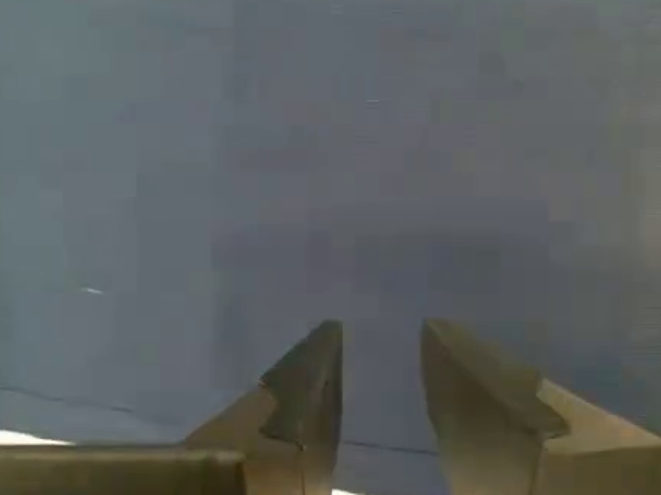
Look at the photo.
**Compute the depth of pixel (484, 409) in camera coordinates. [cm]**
roughly 7.1 cm

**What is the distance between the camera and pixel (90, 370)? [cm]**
roughly 16.7 cm

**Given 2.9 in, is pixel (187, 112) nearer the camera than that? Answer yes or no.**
no

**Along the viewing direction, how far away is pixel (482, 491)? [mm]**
roughly 73 mm

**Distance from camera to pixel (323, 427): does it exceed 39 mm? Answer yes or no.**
yes

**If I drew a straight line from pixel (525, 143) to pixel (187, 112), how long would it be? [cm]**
roughly 10.0 cm

